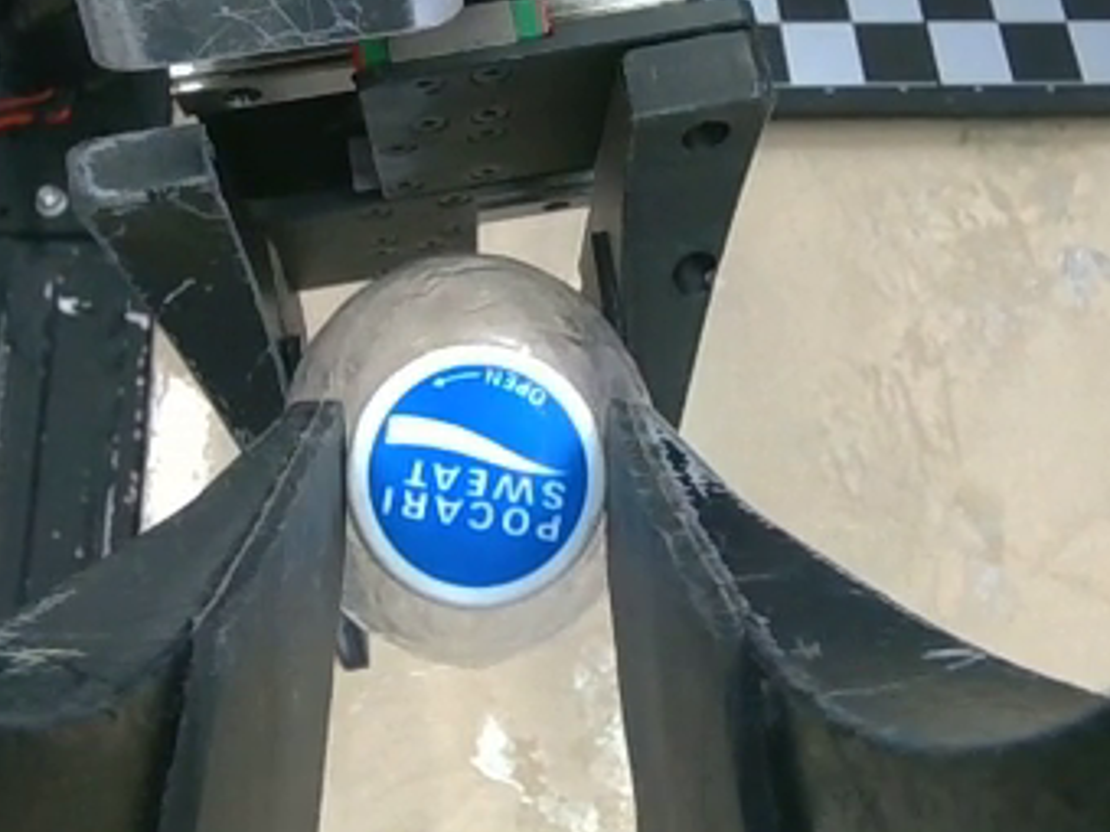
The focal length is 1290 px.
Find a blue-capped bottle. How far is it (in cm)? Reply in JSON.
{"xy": [475, 370], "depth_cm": 14.3}
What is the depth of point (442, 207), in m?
0.239
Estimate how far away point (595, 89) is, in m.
0.202
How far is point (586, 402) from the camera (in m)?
0.144
